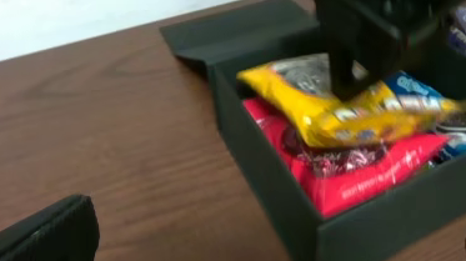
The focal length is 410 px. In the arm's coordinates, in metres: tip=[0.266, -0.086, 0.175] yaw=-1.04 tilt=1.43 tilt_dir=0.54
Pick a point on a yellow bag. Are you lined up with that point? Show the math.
Yellow bag: pixel (345, 118)
Spot straight below the gripper: below the picture
Error right in the picture ≈ 0.040 m
Error up in the picture ≈ 0.147 m
Picture right, in the arm's axes = (cos(yaw), sin(yaw)) = (cos(-1.04), sin(-1.04)) = (0.506, -0.862)
Picture up, in the arm's axes = (-sin(yaw), cos(yaw)) = (0.862, 0.506)
Move = error right × picture right + error up × picture up = 0.040 × (0.506, -0.862) + 0.147 × (0.862, 0.506) = (0.147, 0.040) m
Goal = tip + move = (0.266, -0.086) + (0.147, 0.040) = (0.413, -0.046) m
Length of the move = √(0.147² + 0.040²) = 0.152 m
Lined up (within 0.02 m)? 0.152 ≥ 0.02, so no
